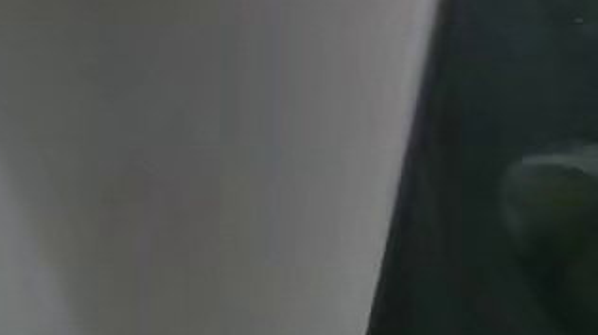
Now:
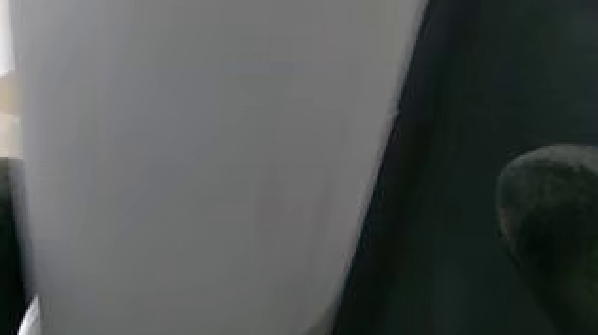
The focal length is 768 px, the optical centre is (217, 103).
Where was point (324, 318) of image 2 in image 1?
on the gripper
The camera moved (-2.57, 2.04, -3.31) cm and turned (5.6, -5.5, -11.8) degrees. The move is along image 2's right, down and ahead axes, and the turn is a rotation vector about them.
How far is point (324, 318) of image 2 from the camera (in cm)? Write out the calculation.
In image 1: it moves with the camera, so can't triangulate
Depth: about 7.9 cm
